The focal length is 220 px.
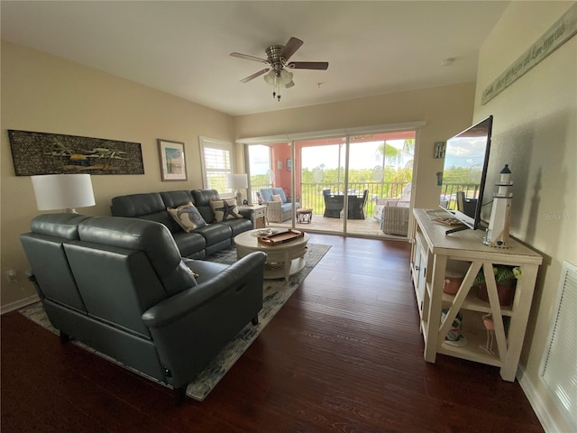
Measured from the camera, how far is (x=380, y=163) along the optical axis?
5.17 m

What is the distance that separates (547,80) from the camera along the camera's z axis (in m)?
1.24

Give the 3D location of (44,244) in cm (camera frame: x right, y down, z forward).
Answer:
(-148, 17, 134)

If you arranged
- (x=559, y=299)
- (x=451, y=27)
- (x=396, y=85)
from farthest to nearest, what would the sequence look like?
(x=396, y=85) > (x=451, y=27) > (x=559, y=299)

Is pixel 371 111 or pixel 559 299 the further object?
pixel 371 111

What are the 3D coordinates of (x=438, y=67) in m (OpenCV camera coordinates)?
(1.95, -1.94, 2.87)

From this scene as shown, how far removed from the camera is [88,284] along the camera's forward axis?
123 cm

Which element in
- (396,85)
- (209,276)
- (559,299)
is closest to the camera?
(559,299)

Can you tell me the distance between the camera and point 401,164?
503 centimetres

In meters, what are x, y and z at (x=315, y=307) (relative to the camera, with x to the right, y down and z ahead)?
(0.25, 0.85, 2.08)

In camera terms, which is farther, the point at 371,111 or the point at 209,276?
the point at 371,111

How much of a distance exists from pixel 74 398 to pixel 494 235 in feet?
8.52

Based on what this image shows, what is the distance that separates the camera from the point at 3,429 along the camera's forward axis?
3.66ft

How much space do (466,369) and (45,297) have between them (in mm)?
2979

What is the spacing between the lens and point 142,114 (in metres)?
3.24

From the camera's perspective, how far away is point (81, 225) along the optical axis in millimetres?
1249

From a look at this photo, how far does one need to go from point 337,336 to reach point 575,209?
150cm

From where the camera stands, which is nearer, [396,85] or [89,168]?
[89,168]

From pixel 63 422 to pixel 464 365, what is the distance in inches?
91.8

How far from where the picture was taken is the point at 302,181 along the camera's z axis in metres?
5.77

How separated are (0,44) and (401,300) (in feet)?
14.6

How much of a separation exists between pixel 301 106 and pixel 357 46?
218cm

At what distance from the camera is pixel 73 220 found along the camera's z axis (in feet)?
4.39
